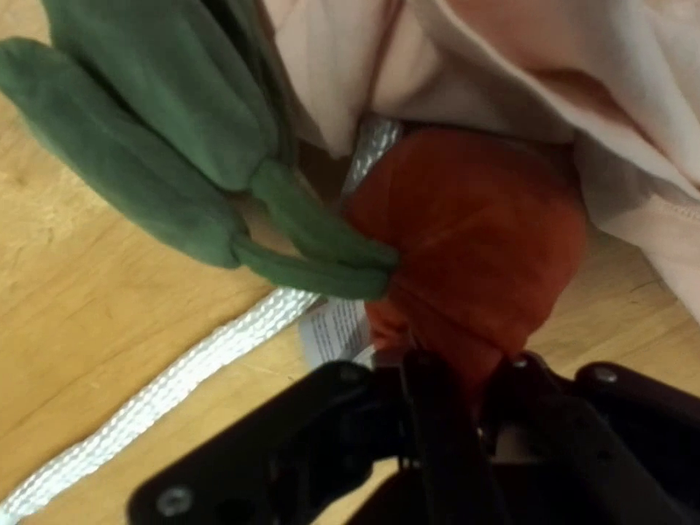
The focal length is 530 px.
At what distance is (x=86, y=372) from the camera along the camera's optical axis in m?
0.214

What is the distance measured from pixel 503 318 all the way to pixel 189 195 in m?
0.088

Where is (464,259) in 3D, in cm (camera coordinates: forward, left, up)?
(13.9, -2.9, 0.1)

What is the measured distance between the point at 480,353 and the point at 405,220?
0.133 ft

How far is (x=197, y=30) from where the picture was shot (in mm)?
138

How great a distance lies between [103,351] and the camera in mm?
211

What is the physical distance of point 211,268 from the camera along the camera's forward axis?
0.649ft

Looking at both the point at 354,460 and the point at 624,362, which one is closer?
the point at 354,460

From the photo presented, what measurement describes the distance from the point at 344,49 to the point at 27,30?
0.352 ft

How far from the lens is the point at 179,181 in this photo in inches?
5.64

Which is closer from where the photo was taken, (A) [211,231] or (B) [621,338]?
(A) [211,231]

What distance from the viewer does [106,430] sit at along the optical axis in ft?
0.727

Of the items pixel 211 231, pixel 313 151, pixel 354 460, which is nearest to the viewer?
pixel 354 460

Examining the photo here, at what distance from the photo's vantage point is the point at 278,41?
0.145 meters

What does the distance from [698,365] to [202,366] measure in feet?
0.639

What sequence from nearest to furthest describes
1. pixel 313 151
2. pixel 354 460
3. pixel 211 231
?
pixel 354 460
pixel 211 231
pixel 313 151

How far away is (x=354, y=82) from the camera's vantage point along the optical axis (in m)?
0.148

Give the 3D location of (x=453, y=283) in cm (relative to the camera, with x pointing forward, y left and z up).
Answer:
(13.8, -2.6, -0.5)

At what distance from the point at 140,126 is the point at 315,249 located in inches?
2.30

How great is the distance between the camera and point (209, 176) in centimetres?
14.3

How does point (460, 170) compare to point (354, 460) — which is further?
point (460, 170)

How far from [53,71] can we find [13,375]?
13.5 cm

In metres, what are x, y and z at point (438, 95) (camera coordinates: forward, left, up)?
(0.152, -0.025, 0.047)
